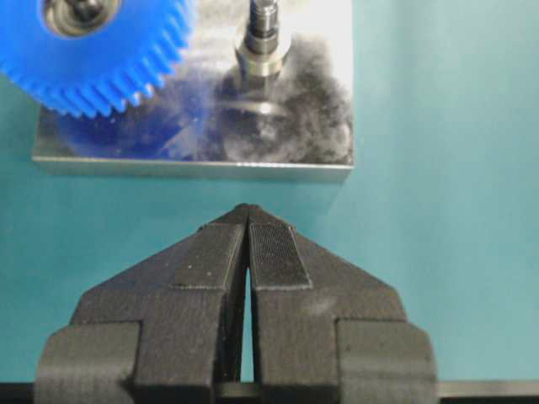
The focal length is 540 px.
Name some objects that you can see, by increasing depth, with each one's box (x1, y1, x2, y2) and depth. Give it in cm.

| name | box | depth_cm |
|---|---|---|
| blue plastic gear | [0, 0, 195, 118] | 19.9 |
| metal base plate | [33, 0, 354, 180] | 25.3 |

